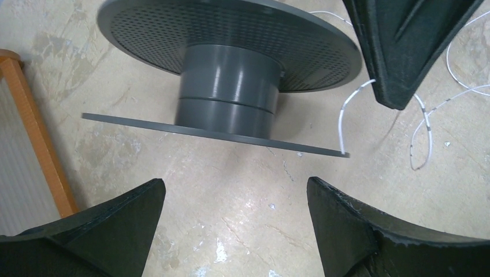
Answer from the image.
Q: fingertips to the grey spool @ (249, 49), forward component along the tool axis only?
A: Approx. 2.8 inches
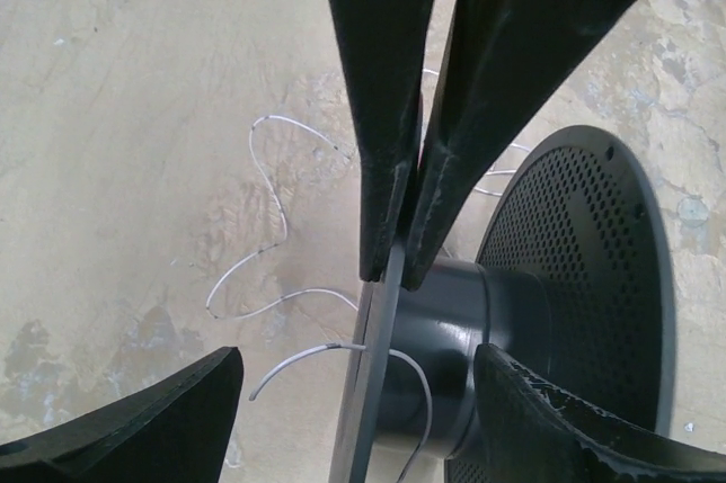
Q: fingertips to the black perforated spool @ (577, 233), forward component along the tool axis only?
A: Approx. 1.3 inches
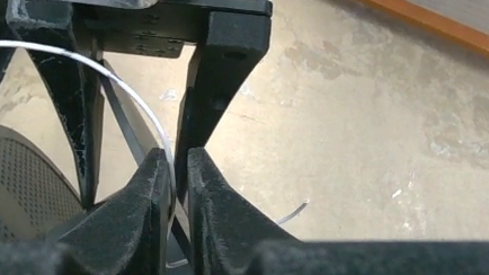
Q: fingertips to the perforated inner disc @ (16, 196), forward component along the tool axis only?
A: Approx. 1.0 inches
